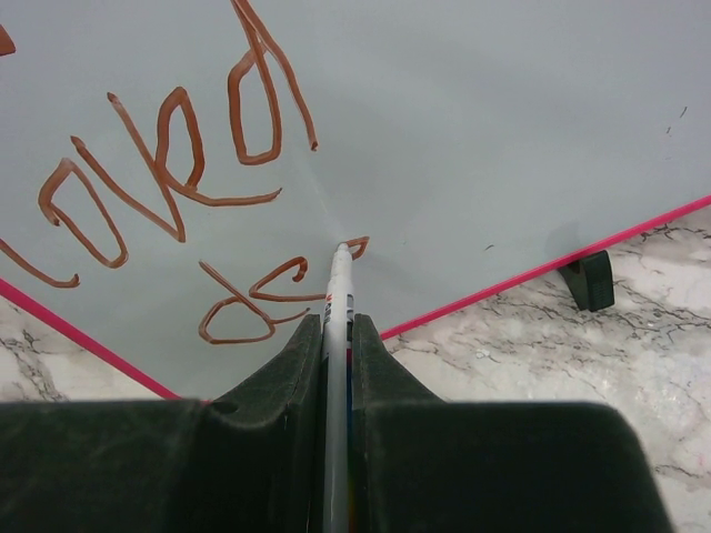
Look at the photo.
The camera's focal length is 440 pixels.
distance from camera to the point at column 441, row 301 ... 229 millimetres
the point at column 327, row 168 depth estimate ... 164 millimetres
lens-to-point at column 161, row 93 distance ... 135 millimetres
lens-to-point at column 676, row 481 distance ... 209 millimetres
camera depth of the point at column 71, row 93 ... 130 millimetres
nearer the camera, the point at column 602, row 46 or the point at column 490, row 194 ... The point at column 602, row 46
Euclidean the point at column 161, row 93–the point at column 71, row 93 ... 26 millimetres
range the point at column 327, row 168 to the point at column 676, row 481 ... 222 millimetres
